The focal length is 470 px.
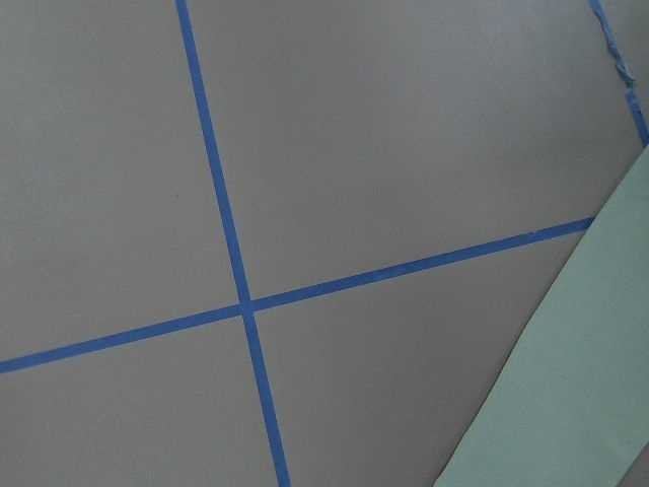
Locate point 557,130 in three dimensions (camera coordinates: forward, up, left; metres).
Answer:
(0.447, 0.110, -0.220)

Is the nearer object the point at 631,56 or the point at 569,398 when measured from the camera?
the point at 569,398

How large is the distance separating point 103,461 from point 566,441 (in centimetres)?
38.9

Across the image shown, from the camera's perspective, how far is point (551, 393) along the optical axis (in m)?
0.40

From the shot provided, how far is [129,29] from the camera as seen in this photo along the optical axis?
1.511ft

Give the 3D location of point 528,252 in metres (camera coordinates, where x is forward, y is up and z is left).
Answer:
(0.426, -0.005, -0.184)

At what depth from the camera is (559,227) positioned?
43.0 centimetres

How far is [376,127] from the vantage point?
17.55 inches

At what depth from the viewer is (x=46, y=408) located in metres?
0.40

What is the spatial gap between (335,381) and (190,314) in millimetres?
140

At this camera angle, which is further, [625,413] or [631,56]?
[631,56]

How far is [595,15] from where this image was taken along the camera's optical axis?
1.539 feet

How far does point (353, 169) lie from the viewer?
0.44 meters

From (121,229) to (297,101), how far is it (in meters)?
0.20

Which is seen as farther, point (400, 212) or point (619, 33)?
point (619, 33)

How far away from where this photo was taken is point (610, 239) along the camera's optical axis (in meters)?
0.43

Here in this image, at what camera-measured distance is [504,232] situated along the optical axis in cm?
42.9

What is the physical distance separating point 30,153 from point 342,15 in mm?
325

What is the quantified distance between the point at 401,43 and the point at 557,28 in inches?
6.17

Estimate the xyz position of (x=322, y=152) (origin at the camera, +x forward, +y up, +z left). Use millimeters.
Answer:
(441, 88, 2)

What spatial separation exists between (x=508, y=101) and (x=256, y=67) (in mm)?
245
